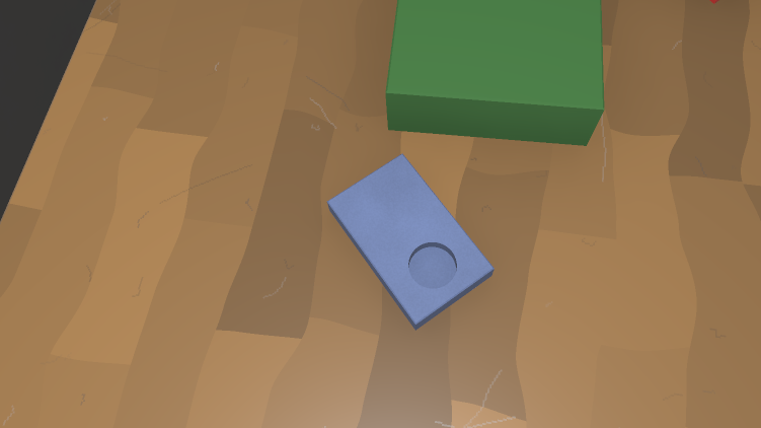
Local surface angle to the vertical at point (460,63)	90 degrees
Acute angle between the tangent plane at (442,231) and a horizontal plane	0 degrees
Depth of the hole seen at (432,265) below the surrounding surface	0.6 centimeters
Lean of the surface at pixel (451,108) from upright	0 degrees
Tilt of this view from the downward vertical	22 degrees
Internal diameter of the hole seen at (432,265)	1.9 centimeters
